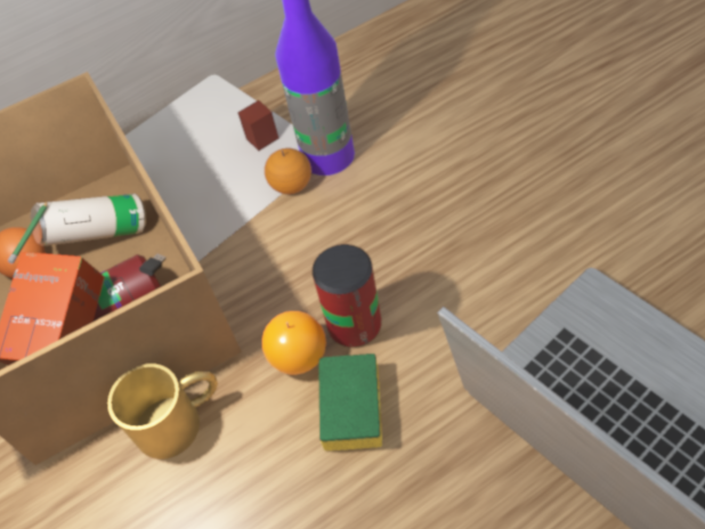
dist pixel column 285, row 117 to the can at column 347, row 294: 42.8 cm.
camera depth of the block at column 258, row 125: 109.1 cm.
nearer to lens (the mug at column 151, row 401 / pixel column 285, row 117): The mug at column 151, row 401.
